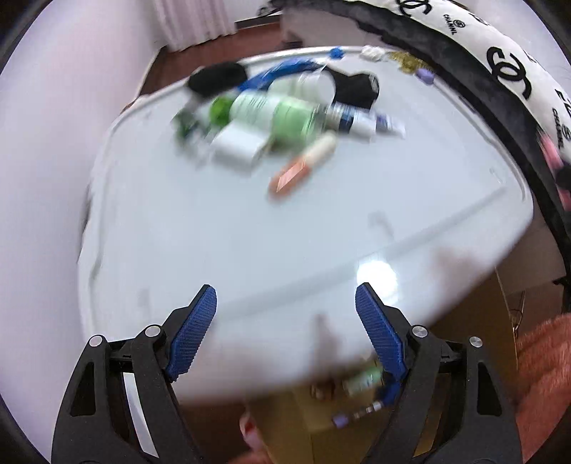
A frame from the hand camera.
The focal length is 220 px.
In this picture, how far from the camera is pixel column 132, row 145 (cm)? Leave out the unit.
24.3
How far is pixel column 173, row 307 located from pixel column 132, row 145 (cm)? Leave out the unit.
24.4
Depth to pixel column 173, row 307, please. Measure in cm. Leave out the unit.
16.0
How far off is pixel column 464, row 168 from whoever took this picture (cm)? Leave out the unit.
19.2
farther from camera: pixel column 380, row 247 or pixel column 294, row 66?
pixel column 294, row 66
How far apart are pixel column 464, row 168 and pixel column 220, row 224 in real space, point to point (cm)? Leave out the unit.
28.0
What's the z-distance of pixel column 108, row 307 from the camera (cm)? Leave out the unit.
16.0
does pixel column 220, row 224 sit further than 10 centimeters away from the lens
Yep.
